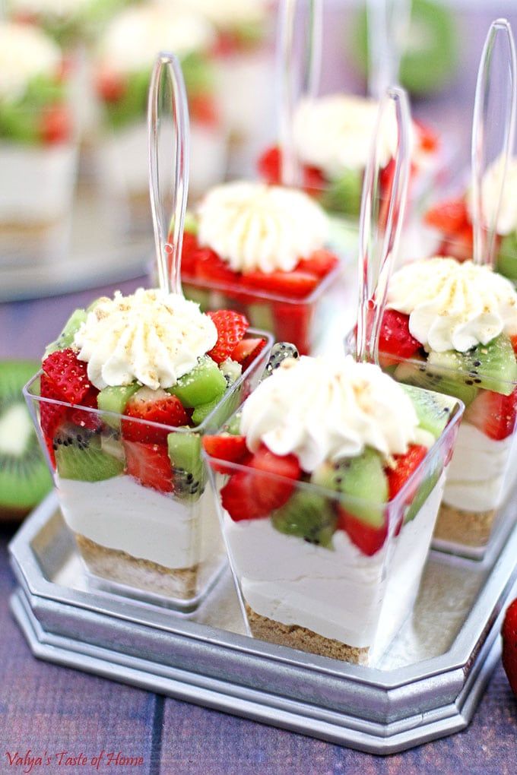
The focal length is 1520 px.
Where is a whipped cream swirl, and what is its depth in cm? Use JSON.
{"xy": [328, 412], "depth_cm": 31.8}
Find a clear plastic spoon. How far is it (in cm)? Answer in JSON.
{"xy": [375, 229], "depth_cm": 37.1}
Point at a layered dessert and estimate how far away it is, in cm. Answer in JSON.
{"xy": [142, 432], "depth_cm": 33.3}
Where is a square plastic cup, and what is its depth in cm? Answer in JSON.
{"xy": [140, 495], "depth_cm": 34.5}
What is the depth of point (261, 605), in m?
0.34
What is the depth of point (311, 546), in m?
0.32
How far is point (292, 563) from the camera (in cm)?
32.7
